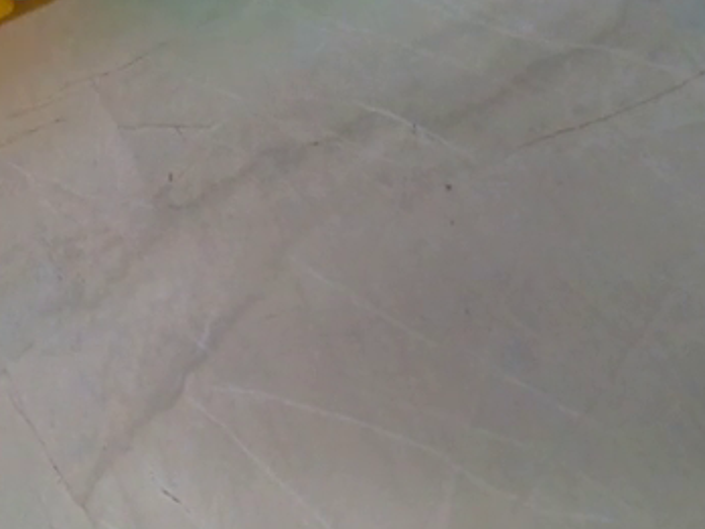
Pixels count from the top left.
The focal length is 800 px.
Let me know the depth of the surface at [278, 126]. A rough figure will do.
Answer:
I'd estimate 17 centimeters.
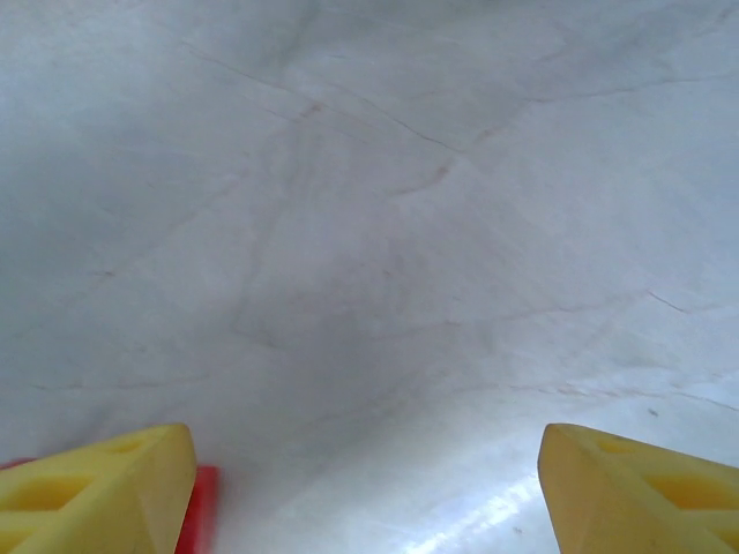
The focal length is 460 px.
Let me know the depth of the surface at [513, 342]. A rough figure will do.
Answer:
I'd estimate 16 centimeters.
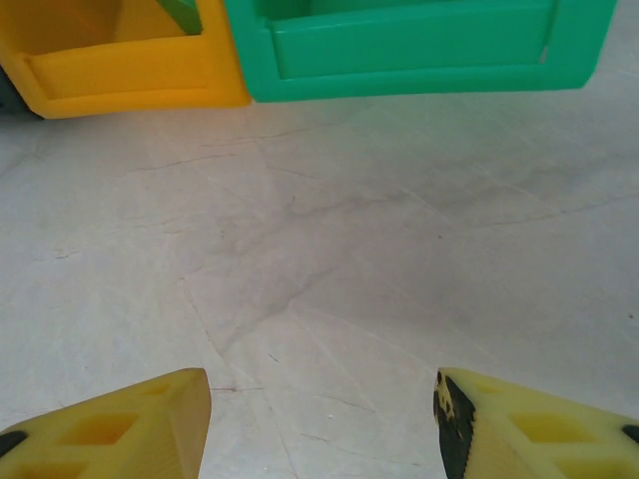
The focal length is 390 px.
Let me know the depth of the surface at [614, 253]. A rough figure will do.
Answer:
I'd estimate 14 centimeters.
